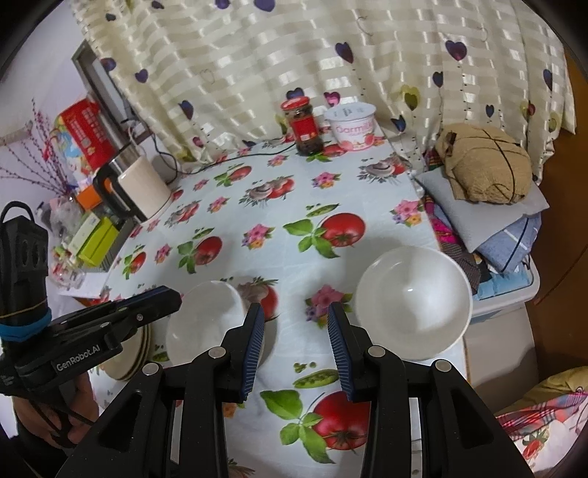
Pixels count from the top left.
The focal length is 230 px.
The direct distance between pixel (229, 219) and the kettle at (142, 188) works out to 328 millimeters.
The distance separating pixel (394, 232) and pixel (289, 134) is roughly 460 millimeters.
Looking through the camera, pixel (280, 99) is about 484 millimeters away.
As the crow flies, pixel (452, 129) to pixel (170, 281) is 754 millimeters.
Pixel (280, 99) and pixel (297, 220) are 356 millimeters apart.
From where the picture was taken, the kettle at (142, 188) is about 513 millimeters away.
